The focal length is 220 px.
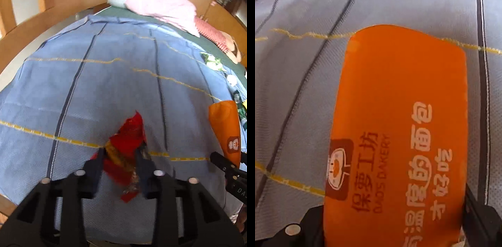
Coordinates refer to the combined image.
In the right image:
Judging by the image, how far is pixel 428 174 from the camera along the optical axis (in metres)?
0.083

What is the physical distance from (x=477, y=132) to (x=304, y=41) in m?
0.209

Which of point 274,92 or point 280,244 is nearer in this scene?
point 280,244

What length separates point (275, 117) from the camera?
18.8 centimetres

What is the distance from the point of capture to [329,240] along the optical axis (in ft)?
0.242

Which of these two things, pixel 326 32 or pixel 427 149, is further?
pixel 326 32

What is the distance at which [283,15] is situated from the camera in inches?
11.00

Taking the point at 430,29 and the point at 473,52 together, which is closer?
the point at 473,52

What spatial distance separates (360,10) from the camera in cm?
23.8

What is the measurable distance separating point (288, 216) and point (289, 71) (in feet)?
0.473

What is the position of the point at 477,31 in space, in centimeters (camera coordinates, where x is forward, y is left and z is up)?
(19.2, -9.9, 9.7)

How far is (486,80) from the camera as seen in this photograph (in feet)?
0.537

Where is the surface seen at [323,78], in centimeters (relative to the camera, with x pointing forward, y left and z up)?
(19.7, 5.2, 4.3)

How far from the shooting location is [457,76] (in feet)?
0.320

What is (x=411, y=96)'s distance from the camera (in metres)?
0.087

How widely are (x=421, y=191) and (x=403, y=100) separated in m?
0.037
